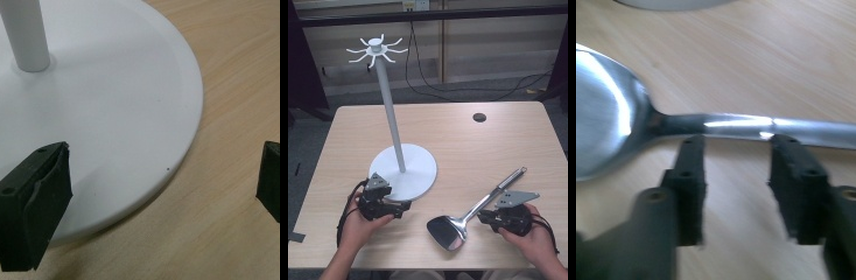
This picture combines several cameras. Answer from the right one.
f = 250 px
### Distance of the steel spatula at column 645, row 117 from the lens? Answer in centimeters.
16.0 centimeters

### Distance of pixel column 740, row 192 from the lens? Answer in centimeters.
13.6 centimeters

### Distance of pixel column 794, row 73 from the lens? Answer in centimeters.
18.0 centimeters

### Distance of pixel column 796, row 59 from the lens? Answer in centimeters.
18.7 centimeters

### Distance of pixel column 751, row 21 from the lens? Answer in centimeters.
21.5 centimeters

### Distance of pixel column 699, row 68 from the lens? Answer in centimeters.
18.9 centimeters

